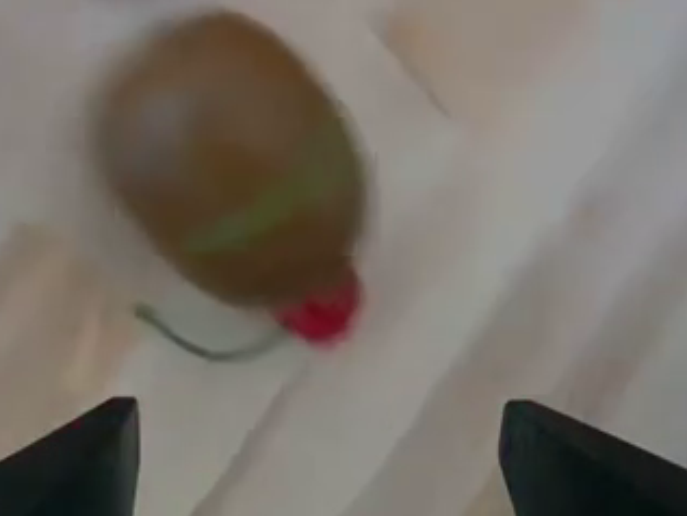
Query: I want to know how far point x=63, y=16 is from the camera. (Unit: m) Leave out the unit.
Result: 0.158
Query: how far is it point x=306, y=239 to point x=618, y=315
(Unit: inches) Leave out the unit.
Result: 6.3
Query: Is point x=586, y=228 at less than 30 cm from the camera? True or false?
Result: true
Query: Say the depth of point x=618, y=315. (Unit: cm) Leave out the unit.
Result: 26.8
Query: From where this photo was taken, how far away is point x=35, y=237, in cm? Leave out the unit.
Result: 16.8
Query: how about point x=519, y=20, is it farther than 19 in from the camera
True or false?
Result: false
